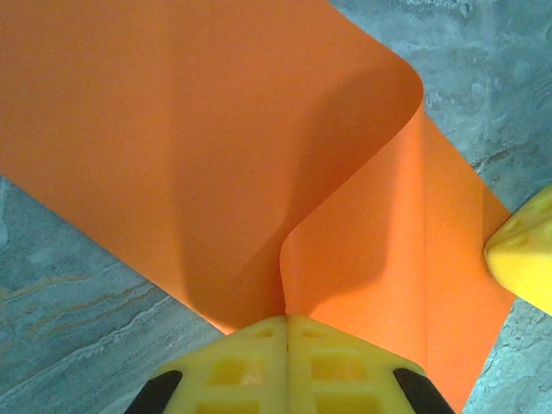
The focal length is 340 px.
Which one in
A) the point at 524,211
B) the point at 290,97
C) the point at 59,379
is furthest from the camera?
the point at 524,211

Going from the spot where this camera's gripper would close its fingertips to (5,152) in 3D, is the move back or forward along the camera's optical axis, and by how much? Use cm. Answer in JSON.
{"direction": "back", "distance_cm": 1.7}

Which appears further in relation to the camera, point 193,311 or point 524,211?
point 524,211

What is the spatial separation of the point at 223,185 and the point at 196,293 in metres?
0.030

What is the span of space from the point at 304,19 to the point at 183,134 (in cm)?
5.3

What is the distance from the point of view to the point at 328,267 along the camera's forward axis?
0.338 ft

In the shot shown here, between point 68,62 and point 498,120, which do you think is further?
point 498,120

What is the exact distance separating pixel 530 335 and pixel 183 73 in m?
0.163

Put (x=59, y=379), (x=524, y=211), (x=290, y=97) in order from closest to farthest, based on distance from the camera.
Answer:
(x=59, y=379) < (x=290, y=97) < (x=524, y=211)

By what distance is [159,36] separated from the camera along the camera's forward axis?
88mm

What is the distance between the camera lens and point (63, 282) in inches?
3.16

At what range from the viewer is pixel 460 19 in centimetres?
12.7

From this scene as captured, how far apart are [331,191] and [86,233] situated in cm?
6.9

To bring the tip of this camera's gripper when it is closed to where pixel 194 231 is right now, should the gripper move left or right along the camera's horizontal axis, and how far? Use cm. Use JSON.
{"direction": "left", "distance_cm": 2.4}

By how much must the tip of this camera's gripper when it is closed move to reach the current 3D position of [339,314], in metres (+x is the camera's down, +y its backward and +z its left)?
(-0.002, -0.010, -0.017)

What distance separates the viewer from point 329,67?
0.348 feet

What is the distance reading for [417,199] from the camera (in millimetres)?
114

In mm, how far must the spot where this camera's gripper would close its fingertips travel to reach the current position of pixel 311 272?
19

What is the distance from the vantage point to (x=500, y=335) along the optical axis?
0.433ft

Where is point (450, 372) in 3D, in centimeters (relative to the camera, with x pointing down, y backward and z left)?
(6.0, -12.2, -6.2)

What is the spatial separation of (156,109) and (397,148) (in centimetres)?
7.5

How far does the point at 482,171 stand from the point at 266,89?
0.090m

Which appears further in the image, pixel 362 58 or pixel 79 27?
pixel 362 58

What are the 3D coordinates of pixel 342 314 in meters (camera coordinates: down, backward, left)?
(0.033, -0.103, -0.019)

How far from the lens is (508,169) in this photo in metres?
0.135

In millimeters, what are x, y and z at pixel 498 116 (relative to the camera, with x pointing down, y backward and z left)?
(-36, -133, -87)

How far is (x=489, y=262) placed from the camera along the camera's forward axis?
12.5 cm
